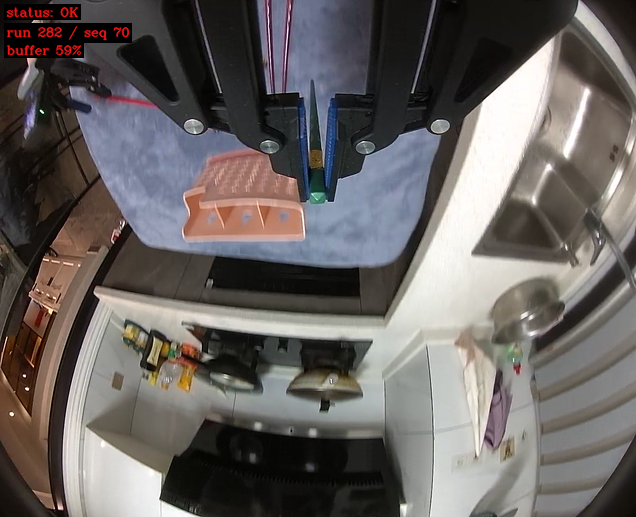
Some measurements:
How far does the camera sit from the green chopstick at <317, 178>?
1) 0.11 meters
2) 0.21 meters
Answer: 1
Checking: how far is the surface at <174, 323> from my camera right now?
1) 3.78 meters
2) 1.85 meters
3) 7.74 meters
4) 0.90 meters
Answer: 4
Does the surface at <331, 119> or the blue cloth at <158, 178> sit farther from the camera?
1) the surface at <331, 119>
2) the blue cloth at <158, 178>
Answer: 2
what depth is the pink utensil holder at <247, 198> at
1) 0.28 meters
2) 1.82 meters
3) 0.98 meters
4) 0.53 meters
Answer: 1
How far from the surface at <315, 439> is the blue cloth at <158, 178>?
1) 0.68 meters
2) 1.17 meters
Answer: 2
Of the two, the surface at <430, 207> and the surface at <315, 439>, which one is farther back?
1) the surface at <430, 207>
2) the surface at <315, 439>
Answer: 2
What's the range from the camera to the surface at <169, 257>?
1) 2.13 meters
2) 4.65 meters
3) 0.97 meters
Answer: 3
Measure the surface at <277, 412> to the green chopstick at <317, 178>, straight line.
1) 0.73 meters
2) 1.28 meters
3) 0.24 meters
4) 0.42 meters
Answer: 2
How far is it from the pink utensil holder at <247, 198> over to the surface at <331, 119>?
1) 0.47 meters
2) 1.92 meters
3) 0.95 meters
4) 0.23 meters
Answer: 4
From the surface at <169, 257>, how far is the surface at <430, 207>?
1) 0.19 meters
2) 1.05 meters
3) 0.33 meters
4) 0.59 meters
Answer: 2
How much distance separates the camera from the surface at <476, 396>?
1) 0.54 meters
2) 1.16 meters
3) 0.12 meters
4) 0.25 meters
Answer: 1
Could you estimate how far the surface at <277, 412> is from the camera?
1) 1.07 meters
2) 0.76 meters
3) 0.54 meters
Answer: 1
